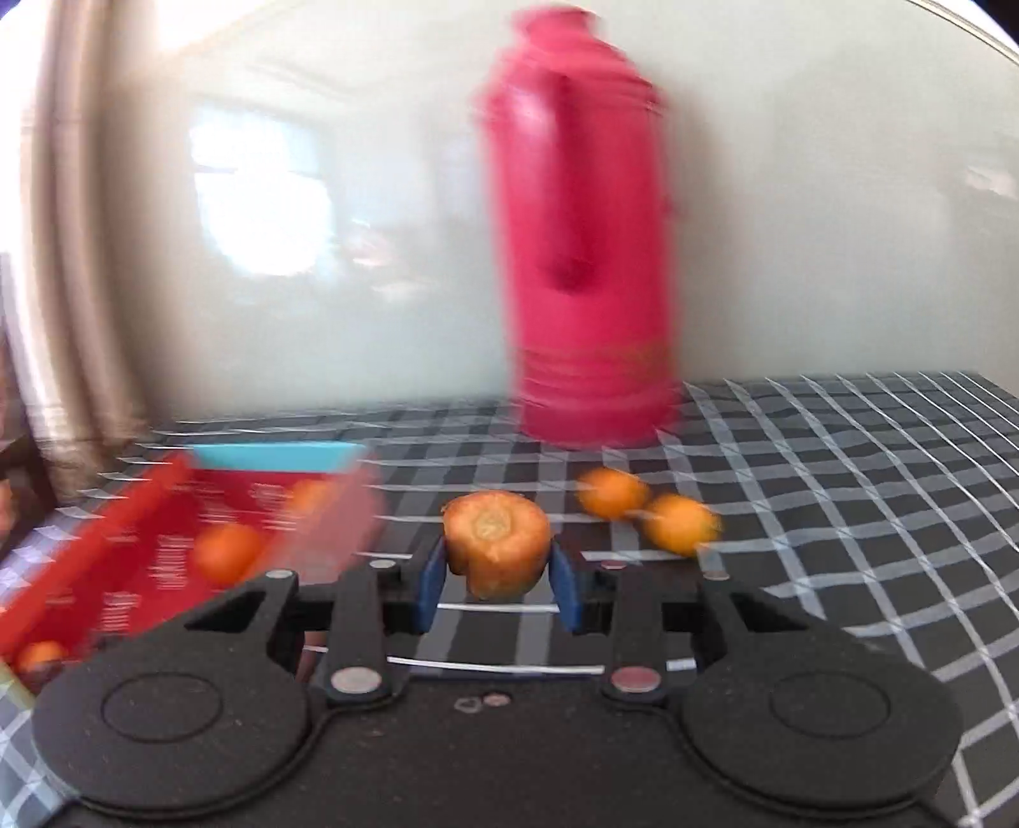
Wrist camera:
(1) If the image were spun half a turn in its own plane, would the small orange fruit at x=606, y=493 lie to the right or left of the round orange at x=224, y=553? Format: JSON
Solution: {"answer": "left"}
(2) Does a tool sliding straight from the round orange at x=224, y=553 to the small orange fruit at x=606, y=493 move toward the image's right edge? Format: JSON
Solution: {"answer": "yes"}
